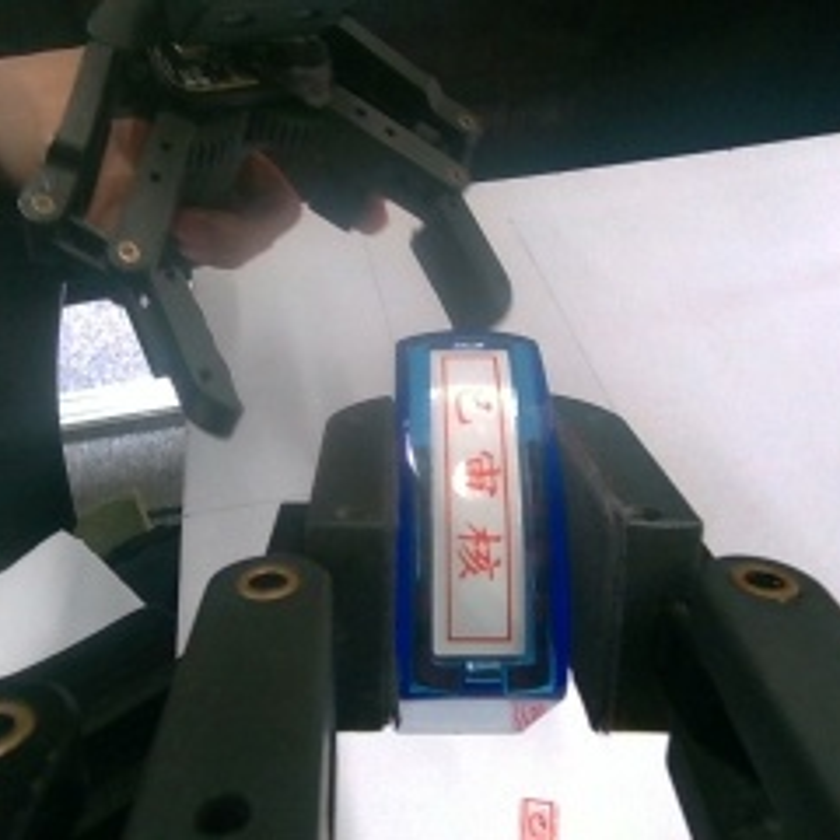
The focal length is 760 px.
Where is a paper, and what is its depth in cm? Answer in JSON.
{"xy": [54, 600], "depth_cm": 32.1}
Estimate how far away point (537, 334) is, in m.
0.397
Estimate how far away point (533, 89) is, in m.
1.156
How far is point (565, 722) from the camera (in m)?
0.251
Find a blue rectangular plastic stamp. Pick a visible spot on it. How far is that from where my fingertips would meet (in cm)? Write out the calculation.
Where the fingertips would meet: at (461, 463), depth ≈ 11.2 cm
Blue rectangular plastic stamp: at (481, 554), depth ≈ 8.9 cm
Ahead = object depth - fingertip depth = 8.9 - 11.2 = -2.3 cm
Right of the fingertips ≈ 0.0 cm
Down from the fingertips ≈ 0.9 cm
Straight-line distance = sqrt(ahead^2 + right^2 + down^2) = sqrt((-2.3)^2 + 0.0^2 + 0.9^2) = 2.5 cm
